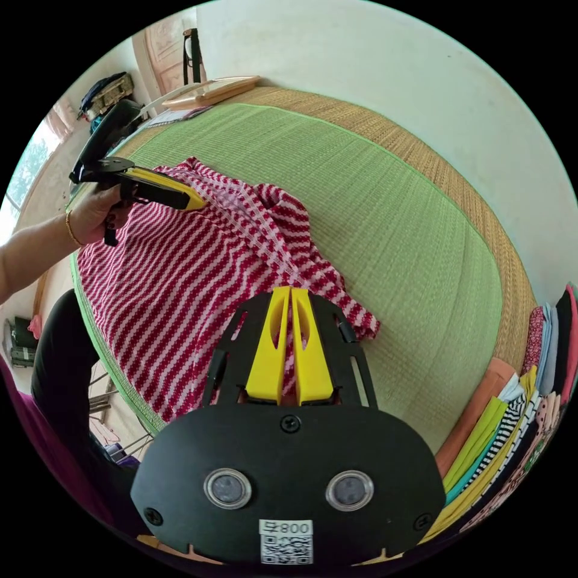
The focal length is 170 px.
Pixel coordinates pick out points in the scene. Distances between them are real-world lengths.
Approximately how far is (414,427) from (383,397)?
0.12 m

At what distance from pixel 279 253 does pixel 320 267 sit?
0.208ft

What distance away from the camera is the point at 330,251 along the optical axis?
27.0 cm

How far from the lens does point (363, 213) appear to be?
0.29 meters

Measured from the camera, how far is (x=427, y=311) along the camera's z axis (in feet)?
0.83

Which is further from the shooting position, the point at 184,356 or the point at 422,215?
the point at 422,215

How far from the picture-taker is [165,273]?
0.23m

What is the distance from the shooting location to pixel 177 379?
19.9cm

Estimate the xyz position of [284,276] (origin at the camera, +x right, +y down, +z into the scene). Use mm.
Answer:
(-12, -27, 245)

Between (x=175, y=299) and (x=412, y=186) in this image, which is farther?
(x=412, y=186)

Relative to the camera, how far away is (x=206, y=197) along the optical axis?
10.98 inches

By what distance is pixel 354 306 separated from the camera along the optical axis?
0.23 metres

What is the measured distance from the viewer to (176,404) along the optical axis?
188 mm

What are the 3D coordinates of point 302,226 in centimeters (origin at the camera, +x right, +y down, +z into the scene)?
(1.6, -11.2, 26.5)

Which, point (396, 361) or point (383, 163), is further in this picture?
point (383, 163)

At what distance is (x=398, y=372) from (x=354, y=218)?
28.1 cm

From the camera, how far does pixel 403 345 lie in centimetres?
24.1

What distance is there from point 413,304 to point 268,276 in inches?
9.97

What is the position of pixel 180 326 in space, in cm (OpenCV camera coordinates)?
(-16.8, 4.8, 22.1)

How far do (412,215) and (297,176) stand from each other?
0.26m

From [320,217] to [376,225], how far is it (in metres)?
0.11
